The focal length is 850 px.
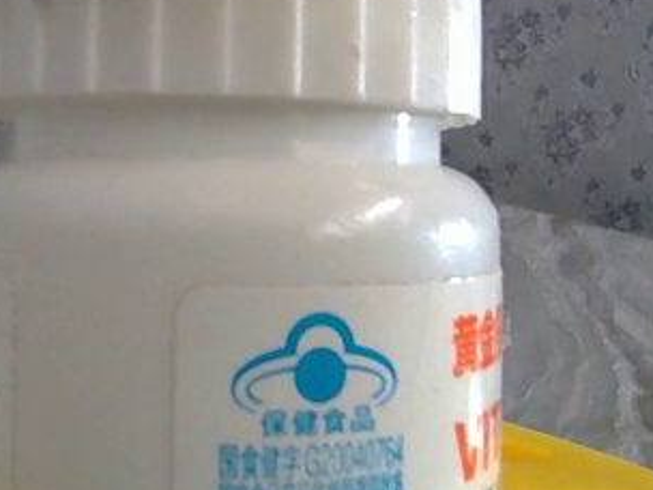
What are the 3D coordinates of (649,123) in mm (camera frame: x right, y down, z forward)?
(238, -92, 660)

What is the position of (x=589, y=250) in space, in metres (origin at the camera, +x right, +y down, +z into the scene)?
(0.173, 0.001, 0.595)

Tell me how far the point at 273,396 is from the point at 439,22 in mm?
27

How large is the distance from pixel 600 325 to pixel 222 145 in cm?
50.4

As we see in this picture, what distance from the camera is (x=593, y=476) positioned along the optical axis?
0.080 meters

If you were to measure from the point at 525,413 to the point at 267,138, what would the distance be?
418mm

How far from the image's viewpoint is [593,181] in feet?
2.262

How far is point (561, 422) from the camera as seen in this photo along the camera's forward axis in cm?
44.8

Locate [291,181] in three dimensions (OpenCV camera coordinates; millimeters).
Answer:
(-2, -4, 51)

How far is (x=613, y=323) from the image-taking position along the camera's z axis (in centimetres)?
53.1

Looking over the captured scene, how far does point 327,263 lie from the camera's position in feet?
0.166

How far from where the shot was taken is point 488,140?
2.227 feet

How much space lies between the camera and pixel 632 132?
664mm

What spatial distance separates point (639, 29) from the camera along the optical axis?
62.4 cm

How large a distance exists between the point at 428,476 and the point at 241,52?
0.093ft

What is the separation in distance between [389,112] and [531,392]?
427 millimetres

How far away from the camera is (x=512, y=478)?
0.079 meters
